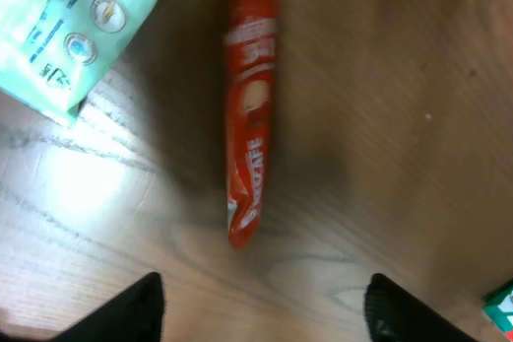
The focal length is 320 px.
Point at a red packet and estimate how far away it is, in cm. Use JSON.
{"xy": [250, 42], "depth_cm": 14.8}
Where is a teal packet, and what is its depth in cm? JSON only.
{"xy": [39, 47], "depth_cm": 12.4}
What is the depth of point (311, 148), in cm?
20.8
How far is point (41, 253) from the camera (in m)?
0.21
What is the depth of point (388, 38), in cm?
17.5
